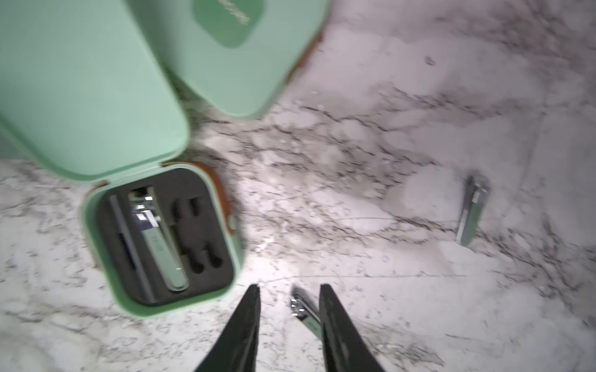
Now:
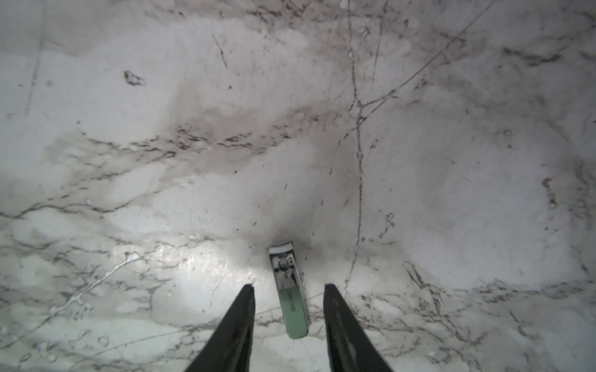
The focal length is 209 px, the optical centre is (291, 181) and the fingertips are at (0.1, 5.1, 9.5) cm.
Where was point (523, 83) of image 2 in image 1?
out of view
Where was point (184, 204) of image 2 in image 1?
[427, 138]
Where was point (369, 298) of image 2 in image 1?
[513, 232]
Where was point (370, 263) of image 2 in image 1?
[521, 207]
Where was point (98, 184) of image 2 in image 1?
[387, 113]
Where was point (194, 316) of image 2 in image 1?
[404, 211]
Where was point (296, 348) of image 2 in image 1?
[456, 254]
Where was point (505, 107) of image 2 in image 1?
out of view
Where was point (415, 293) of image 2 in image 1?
[543, 237]
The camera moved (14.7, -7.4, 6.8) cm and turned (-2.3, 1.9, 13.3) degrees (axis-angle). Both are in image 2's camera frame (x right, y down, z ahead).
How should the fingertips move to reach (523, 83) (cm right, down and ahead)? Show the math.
Match in image 1: out of view, so can't triangulate
Depth by eye ≈ 10.6 cm
Right of the camera ≈ 11.8 cm
Down from the camera ≈ -4.6 cm
Offset = (right, down, depth) − fingertips = (11.8, -4.6, 10.6) − (0.1, 5.1, 9.5) = (11.7, -9.7, 1.1) cm
Would the fingertips close on that exact spot? no
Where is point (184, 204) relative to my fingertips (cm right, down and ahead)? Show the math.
Match in image 1: (427, 138)
Lens distortion: small
Corrected for the turn = (427, 138) rotated by (2.3, -1.9, -13.3) degrees = (405, 101)
Disparity in x = 405 − 184 = 221 px
Pixels from centre = 405 − 291 = 114 px
Depth = (focal length × move right − pixels from centre × move ahead) ÷ disparity = (209 × 14.7 − 114 × 6.8) ÷ 221 = (3072.3 − 775.2) ÷ 221 = 2297.1 ÷ 221 = 10.4 cm
Right of the camera = (x − centre x) × depth ÷ focal length = (184 − 291) × 10.4 ÷ 209 = -5.3 cm
Down from the camera = (y − centre y) × depth ÷ focal length = (204 − 181) × 10.4 ÷ 209 = 1.1 cm
Offset = (right, down, depth) − fingertips = (-5.3, 1.1, 10.4) − (0.1, 5.1, 9.5) = (-5.4, -4.0, 0.9) cm
Would the fingertips close on that exact spot? no
